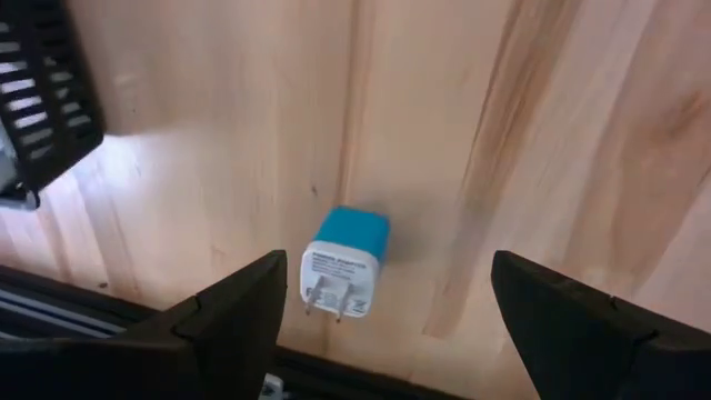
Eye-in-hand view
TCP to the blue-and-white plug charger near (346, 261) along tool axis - 34 millimeters.
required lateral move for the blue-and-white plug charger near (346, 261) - Left.
